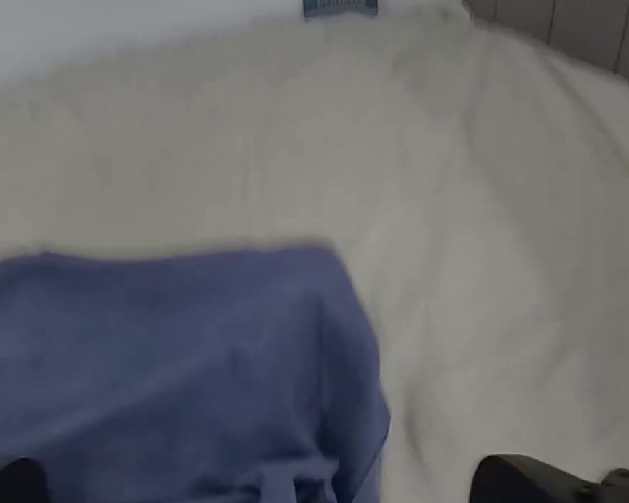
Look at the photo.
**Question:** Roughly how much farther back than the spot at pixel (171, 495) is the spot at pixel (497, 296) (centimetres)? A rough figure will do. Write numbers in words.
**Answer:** eight centimetres

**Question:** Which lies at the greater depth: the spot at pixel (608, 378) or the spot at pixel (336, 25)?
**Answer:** the spot at pixel (336, 25)

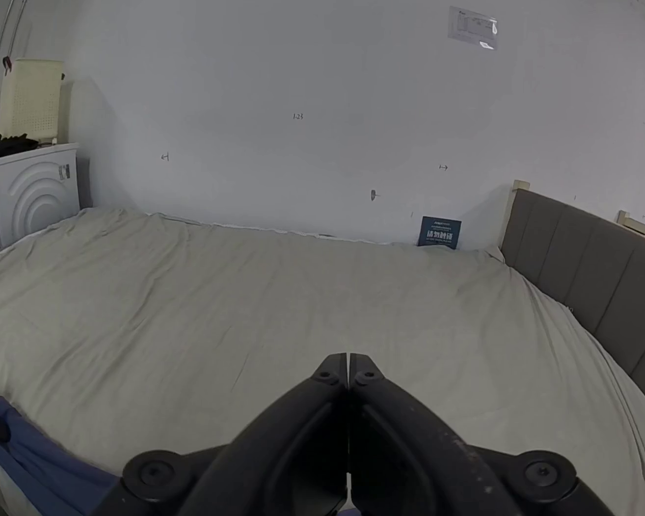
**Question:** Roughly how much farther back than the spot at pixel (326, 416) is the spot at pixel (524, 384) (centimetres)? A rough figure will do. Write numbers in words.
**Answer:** thirty-one centimetres

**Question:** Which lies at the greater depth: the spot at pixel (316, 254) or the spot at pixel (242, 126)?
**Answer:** the spot at pixel (242, 126)

